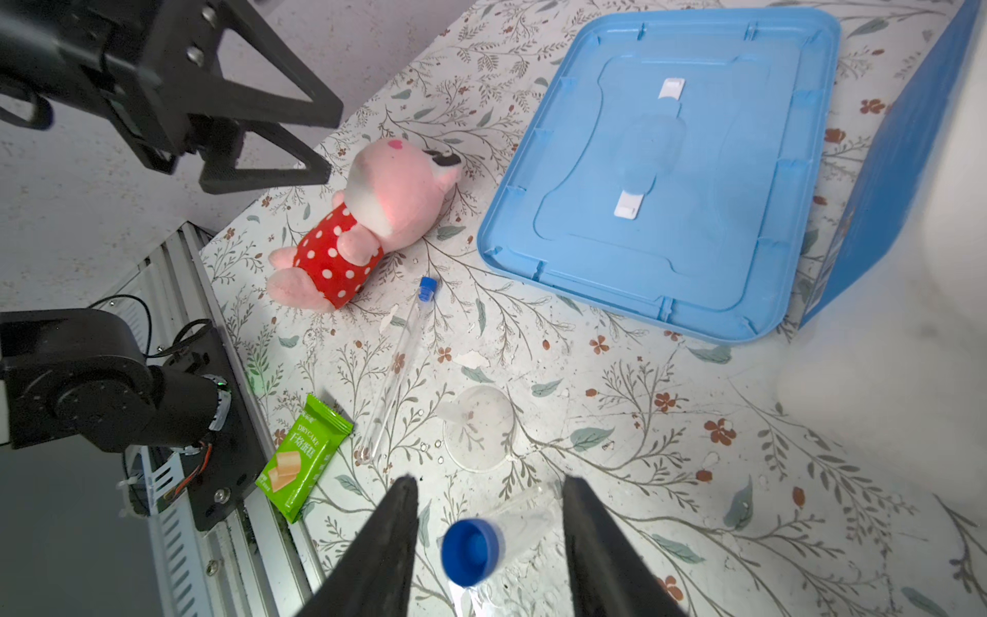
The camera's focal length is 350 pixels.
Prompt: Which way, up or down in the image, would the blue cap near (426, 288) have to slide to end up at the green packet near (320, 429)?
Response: Down.

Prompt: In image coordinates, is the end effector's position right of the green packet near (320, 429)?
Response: Yes.

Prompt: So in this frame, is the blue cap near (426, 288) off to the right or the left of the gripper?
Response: Left.

